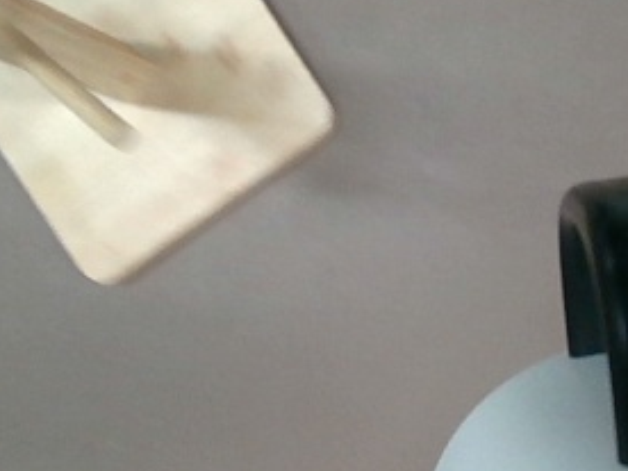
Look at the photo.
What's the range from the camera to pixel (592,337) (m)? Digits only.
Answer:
0.150
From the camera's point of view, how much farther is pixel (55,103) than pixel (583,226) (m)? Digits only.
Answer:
0.383
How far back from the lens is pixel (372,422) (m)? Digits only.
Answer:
0.466
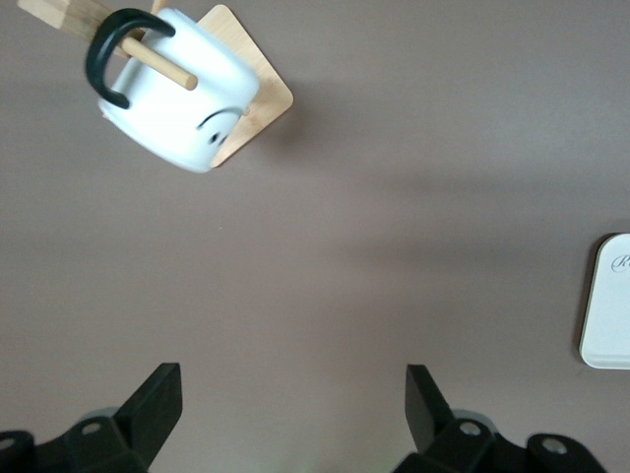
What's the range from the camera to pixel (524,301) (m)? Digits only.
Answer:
0.593
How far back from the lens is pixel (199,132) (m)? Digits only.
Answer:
0.263
